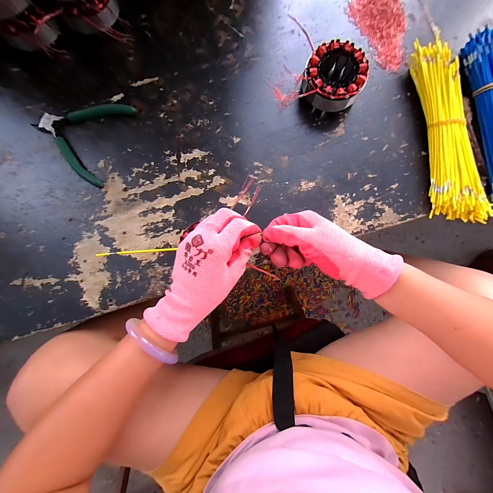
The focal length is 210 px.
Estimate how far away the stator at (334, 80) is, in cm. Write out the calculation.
Edges: (334, 39), (334, 112)
Real span parallel to the image plane ≈ 11.0 cm
Span in the image = 112 − 39 = 73 px
Distance = focal length × real span ÷ span in the image = 210 × 11.0 ÷ 73 = 31.6 cm
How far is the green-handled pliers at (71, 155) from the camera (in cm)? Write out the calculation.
Edges: (33, 125), (137, 111)
Real span parallel to the image plane ≈ 16.0 cm
Span in the image = √((137 − 33)² + (125 − 111)²) = 105 px
Distance = focal length × real span ÷ span in the image = 210 × 16.0 ÷ 105 = 32.0 cm
